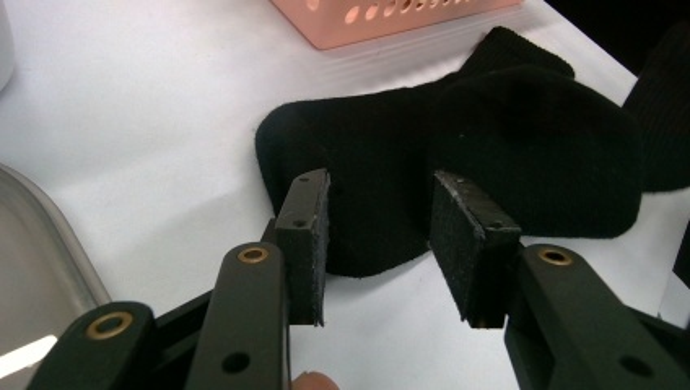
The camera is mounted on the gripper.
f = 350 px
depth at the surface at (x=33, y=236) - 9.6 cm
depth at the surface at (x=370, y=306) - 12.5 cm
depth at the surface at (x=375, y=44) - 20.9 cm
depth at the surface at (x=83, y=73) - 13.0 cm
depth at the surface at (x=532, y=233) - 15.8 cm
